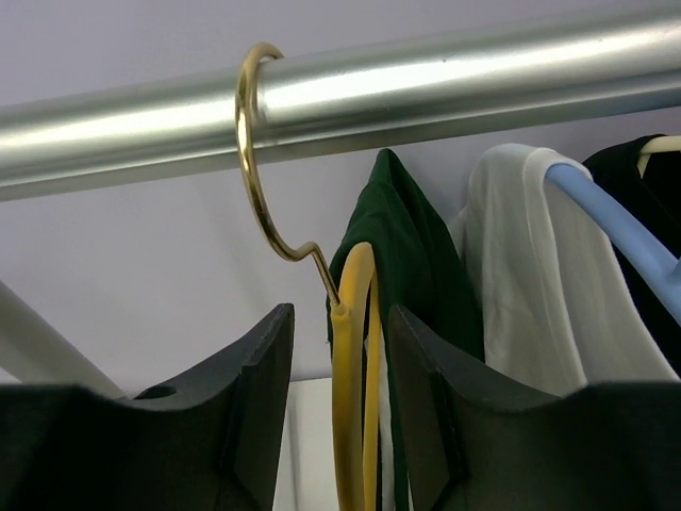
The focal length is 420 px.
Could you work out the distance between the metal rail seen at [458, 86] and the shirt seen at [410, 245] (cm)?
18.9 centimeters.
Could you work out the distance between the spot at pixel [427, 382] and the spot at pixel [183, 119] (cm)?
7.0 centimeters.
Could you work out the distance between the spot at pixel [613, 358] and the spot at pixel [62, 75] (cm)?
37.4 centimeters.
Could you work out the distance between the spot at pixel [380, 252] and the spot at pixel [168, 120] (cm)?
13.5 centimeters.
